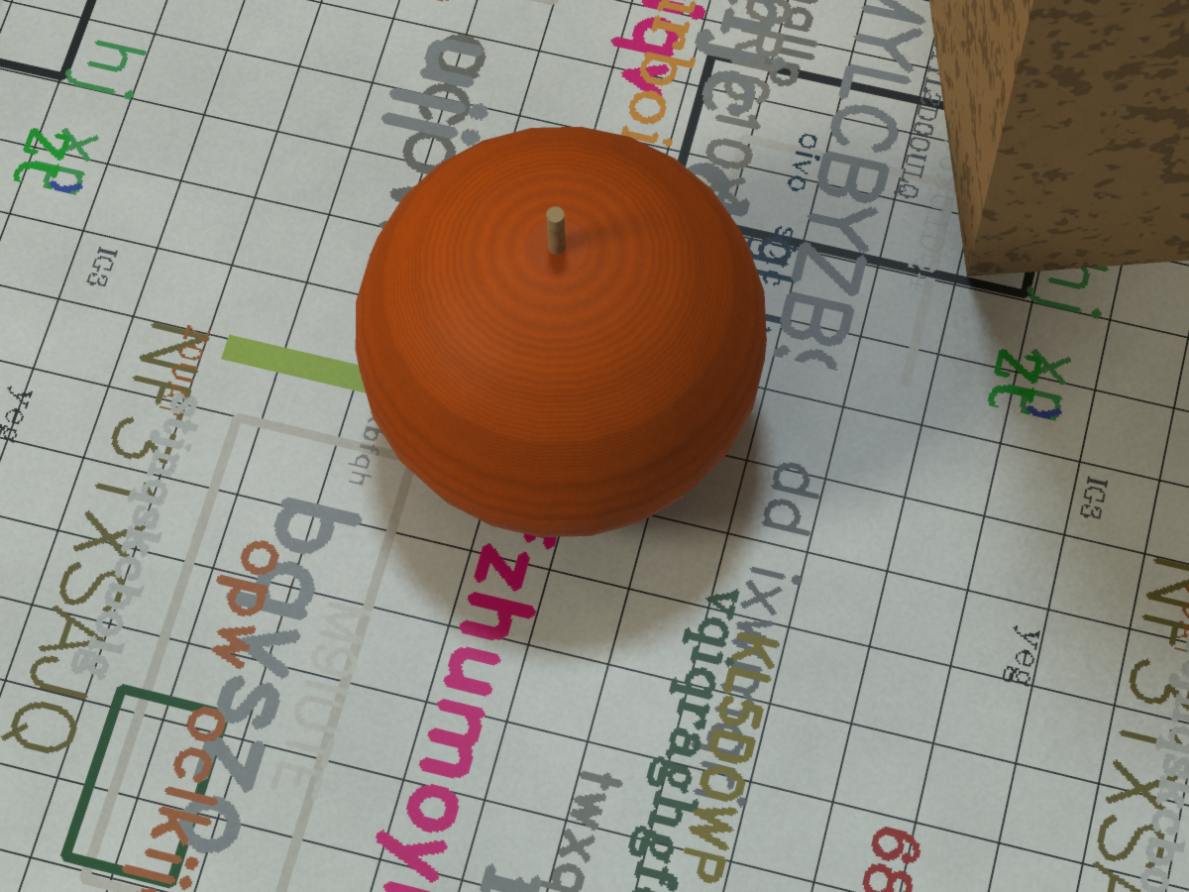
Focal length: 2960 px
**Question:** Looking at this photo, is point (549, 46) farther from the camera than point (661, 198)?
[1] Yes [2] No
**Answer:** 1

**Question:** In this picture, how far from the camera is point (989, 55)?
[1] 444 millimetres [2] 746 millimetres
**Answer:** 1

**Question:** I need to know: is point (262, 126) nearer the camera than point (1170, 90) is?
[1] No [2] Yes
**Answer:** 1

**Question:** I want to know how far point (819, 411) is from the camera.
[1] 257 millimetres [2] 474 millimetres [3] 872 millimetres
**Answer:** 2

